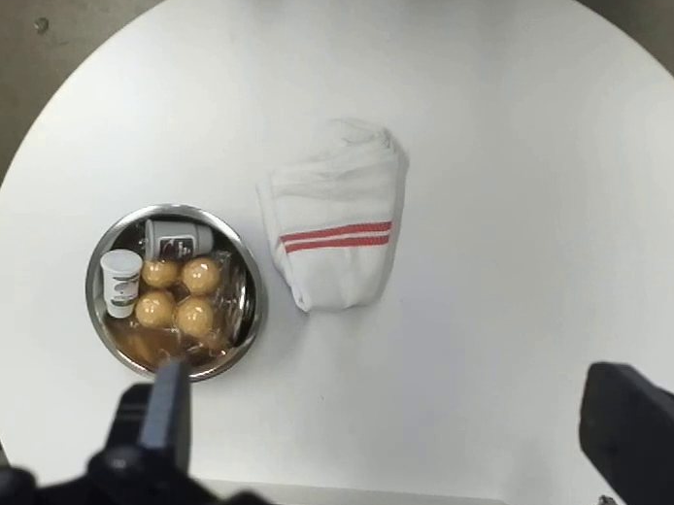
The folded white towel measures 6.3 in across.
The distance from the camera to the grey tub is 31.8 in.
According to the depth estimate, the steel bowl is 33.2 in from the camera.
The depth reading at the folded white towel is 32.0 in.
